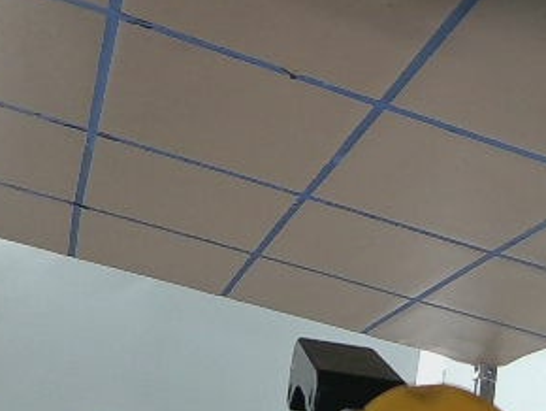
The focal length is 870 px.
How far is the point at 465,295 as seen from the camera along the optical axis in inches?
45.79

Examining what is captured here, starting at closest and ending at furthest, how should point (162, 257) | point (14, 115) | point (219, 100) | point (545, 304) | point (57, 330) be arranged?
point (219, 100) → point (14, 115) → point (545, 304) → point (162, 257) → point (57, 330)

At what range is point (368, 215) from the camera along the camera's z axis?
99.4cm

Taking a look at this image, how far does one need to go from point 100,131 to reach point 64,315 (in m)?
1.214

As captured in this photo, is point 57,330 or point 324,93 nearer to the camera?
point 324,93

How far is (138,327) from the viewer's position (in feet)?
6.790

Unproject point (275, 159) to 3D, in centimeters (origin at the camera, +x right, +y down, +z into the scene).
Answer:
(0.3, -4.8, 90.9)

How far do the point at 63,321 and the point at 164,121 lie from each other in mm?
1284

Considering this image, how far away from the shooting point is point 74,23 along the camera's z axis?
746 mm

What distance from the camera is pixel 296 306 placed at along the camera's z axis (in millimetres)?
1354

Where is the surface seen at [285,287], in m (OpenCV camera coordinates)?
(0.019, 0.119, 1.287)

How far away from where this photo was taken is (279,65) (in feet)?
2.417

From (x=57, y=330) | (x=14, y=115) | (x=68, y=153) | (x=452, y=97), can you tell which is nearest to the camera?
(x=452, y=97)

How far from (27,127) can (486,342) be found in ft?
2.510

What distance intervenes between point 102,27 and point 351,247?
465 millimetres

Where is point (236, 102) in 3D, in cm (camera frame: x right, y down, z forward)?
(-3.4, -9.5, 81.6)

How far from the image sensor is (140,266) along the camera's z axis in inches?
52.28

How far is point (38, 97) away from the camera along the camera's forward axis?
887 mm

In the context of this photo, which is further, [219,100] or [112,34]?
[219,100]

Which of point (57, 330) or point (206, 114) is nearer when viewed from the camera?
point (206, 114)

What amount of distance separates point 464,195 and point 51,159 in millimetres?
470

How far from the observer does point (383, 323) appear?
1352 mm

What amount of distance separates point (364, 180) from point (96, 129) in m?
0.281
